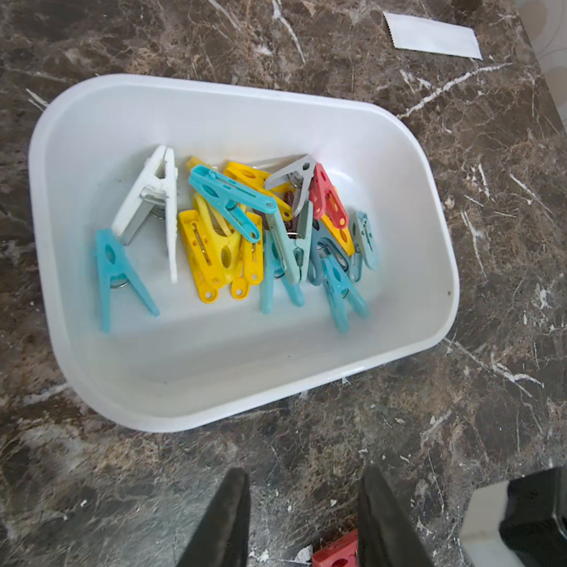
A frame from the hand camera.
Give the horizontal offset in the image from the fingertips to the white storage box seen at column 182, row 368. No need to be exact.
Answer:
0.07m to the left
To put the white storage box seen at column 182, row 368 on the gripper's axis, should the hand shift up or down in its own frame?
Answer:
down
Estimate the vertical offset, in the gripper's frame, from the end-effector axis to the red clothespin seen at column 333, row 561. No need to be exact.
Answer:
0.17m down
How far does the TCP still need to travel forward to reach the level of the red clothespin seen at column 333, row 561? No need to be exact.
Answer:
0.07m
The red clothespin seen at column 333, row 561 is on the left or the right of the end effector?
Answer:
right
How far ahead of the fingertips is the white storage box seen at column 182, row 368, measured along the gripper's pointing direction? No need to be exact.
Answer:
0.11m
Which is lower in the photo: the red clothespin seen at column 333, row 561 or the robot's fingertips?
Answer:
the red clothespin seen at column 333, row 561
